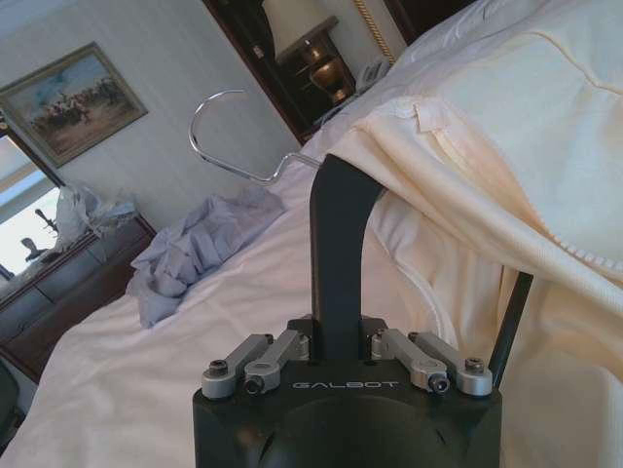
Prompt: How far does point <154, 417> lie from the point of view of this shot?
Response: About 0.41 meters.

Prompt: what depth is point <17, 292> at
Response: About 2.24 meters.

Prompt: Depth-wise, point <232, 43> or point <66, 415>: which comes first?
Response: Point <66, 415>.

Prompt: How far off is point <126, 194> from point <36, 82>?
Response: About 0.98 meters.

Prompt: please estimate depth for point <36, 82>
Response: About 2.62 meters.

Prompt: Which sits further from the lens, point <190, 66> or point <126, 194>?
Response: Point <190, 66>.

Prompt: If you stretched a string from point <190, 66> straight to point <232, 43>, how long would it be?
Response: About 0.40 meters.

